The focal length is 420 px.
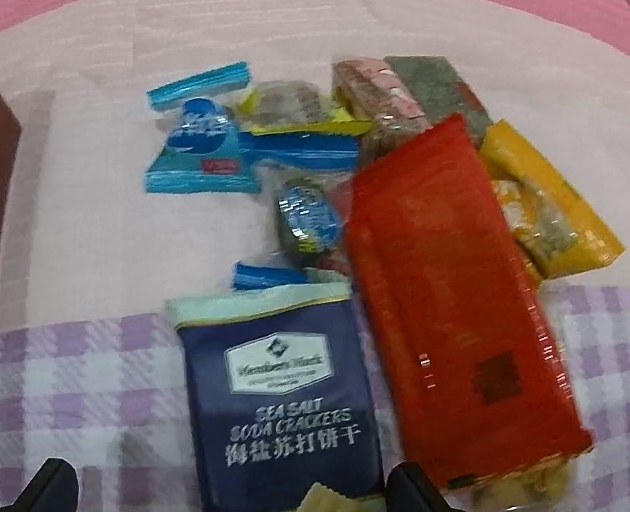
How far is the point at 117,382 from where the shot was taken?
4.67 inches

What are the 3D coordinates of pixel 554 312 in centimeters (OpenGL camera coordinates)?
(9.5, -1.6, -14.6)

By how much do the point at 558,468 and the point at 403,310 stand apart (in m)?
0.072

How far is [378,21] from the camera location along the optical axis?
21.8cm

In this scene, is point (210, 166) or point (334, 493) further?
point (210, 166)

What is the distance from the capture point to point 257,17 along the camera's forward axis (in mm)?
212

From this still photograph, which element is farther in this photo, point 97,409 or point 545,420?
point 97,409

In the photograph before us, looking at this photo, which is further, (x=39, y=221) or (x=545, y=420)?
(x=39, y=221)

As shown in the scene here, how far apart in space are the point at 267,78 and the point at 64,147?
0.318 feet

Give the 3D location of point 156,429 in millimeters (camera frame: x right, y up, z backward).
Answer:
(-47, -52, -114)

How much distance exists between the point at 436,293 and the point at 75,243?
4.98 inches

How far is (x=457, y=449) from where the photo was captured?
4.18 inches

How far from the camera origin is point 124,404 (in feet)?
0.380

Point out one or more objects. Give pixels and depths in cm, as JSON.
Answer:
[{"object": "yellow pack", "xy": [551, 211], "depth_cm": 12.4}, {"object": "cracker pack", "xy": [283, 431], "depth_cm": 10.6}, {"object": "red pack", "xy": [455, 294], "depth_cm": 11.6}]

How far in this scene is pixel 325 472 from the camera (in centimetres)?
10.3

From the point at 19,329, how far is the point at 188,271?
0.218 feet

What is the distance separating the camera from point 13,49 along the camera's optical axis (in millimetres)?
202

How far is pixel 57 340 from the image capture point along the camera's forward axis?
0.403 feet
